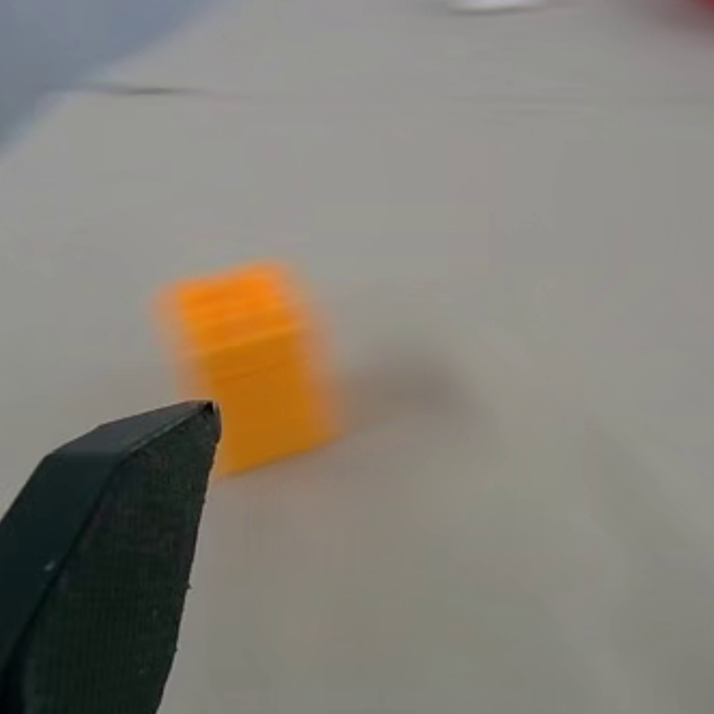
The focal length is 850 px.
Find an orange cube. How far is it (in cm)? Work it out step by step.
Location: (250, 366)
Endpoints: (223, 274), (285, 458)
Apparent size = sqrt((285 - 223)^2 + (458 - 274)^2) = 194 px
True size ≈ 4.6 cm
Depth = focal length * true size / apparent size = 850 * 4.6 / 194 = 20.2 cm
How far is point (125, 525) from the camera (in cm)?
7.3
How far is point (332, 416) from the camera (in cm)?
21.3
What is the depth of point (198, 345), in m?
0.184
